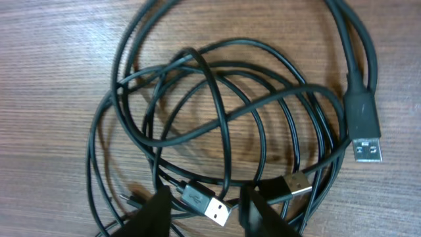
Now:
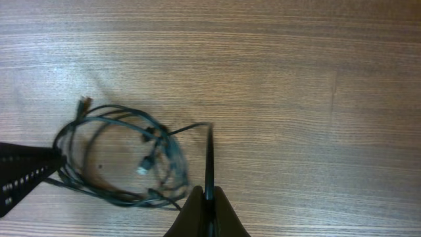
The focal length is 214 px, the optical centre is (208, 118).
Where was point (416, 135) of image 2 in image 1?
out of view
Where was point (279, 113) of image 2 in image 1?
out of view
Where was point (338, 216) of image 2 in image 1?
out of view
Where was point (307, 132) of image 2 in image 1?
out of view
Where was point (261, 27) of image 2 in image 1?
out of view
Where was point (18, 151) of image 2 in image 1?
moved
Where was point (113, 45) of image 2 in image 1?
out of view
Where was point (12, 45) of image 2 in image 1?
out of view
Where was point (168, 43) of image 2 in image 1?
out of view
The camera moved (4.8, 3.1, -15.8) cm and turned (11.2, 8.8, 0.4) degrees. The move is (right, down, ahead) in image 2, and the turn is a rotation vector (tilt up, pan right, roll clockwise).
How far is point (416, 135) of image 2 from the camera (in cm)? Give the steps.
Same point in image 1: out of view, so can't triangulate
Depth ≈ 29.8 cm
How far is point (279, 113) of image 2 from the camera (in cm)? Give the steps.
Same point in image 1: out of view, so can't triangulate
Depth ≈ 29.8 cm
